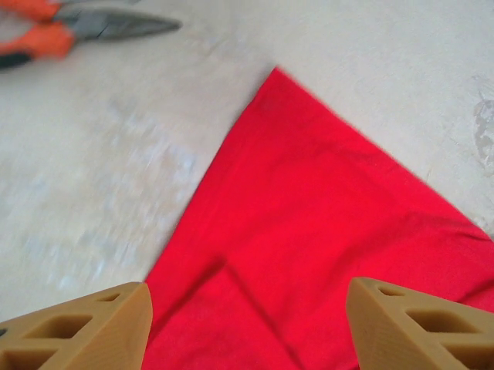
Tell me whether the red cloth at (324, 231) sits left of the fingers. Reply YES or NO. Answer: NO
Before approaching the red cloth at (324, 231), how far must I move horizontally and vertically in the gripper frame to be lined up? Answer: 2.5 in to the right, then 2.8 in down.
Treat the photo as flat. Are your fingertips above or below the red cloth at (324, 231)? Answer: Below.
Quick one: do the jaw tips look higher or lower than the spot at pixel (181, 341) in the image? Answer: Higher.
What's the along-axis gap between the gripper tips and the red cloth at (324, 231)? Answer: 5.3 in.
